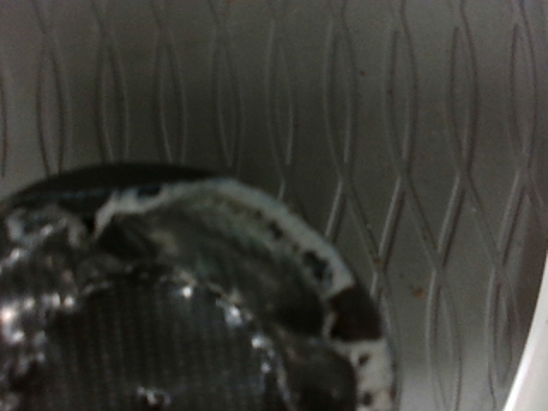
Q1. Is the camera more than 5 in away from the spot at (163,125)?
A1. No.

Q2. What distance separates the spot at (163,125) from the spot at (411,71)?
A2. Approximately 1.7 in.

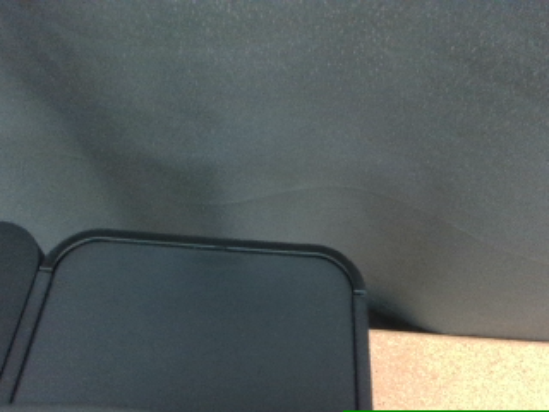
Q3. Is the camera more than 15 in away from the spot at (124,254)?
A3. No.

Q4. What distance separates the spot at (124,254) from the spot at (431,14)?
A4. Approximately 6.4 in.

